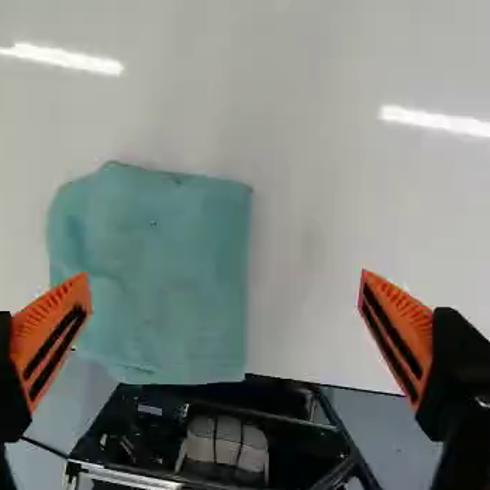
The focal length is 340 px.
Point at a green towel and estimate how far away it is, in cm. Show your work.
Position in the image: (158, 238)
Edges: (142, 382), (150, 171)
Span in pixels = √((150 − 142)² + (382 − 171)²) = 211 px
Real span ≈ 19.3 cm
Distance from the camera = focal length × real span ÷ span in pixels = 340 × 19.3 ÷ 211 = 31.1 cm
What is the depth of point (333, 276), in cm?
33.5
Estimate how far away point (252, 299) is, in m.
0.334
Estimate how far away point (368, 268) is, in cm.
33.6
